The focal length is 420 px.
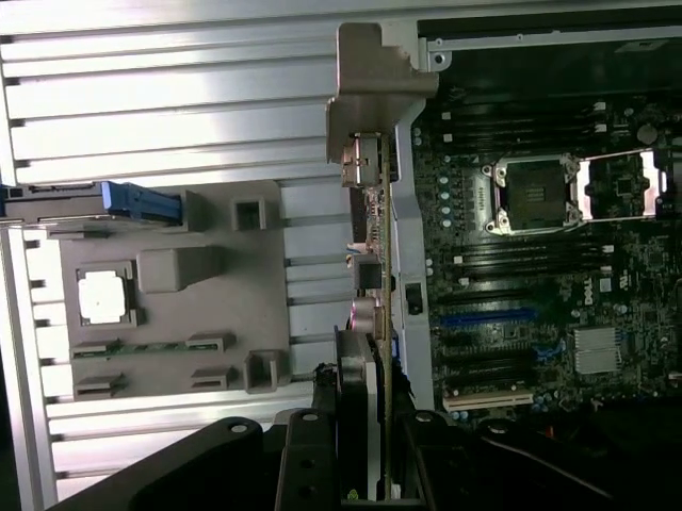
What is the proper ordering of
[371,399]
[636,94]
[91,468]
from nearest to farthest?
[371,399] → [636,94] → [91,468]

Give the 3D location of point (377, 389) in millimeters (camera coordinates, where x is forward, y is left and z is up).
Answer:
(129, -12, -40)

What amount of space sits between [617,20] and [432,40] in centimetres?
11.5

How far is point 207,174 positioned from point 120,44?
153 millimetres

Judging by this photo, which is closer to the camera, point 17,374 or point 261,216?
point 261,216

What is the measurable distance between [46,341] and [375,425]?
0.43 metres

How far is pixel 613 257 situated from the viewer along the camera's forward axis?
1.353 feet

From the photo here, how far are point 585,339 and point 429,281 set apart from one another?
165 mm

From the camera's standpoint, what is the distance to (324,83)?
0.41 m

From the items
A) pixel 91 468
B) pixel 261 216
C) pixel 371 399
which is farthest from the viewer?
pixel 91 468

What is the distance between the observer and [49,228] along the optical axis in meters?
0.35

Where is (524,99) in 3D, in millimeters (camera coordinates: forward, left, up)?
(399, -177, 154)

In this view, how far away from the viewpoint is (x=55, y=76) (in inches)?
16.20

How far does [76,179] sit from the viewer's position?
1.367ft

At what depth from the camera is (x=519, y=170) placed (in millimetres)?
405

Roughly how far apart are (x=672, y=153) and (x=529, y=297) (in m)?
0.20

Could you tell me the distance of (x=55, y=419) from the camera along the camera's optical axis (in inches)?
16.81

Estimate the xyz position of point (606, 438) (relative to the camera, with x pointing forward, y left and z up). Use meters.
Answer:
(0.359, -0.231, -0.154)

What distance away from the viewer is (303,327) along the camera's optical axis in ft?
1.41

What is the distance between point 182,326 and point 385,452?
13.37 inches

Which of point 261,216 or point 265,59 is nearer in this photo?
point 261,216

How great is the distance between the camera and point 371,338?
146 mm
